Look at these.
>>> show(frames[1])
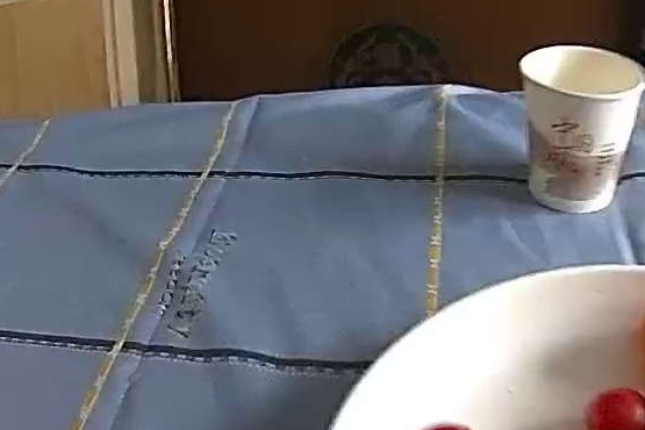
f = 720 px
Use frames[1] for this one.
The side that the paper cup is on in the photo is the right.
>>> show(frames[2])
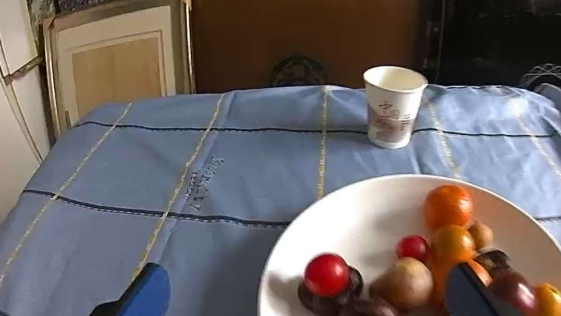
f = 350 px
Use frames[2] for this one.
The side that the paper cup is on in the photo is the right.
